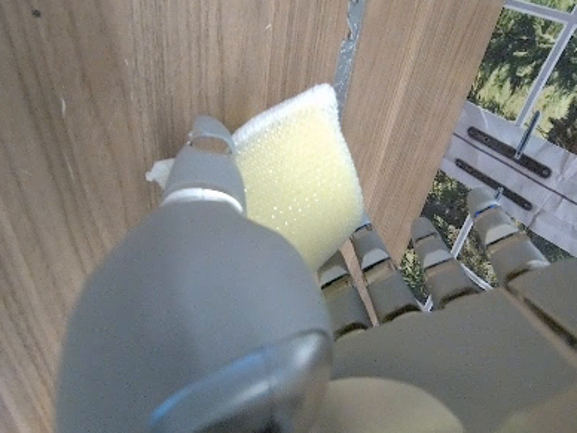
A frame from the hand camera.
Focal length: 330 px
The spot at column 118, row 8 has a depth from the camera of 6.9 in.
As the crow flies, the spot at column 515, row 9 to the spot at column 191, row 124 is 16.1 in.
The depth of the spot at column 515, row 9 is 14.6 in.
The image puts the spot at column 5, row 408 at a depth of 9.7 in.
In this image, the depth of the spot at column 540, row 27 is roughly 13.8 in.
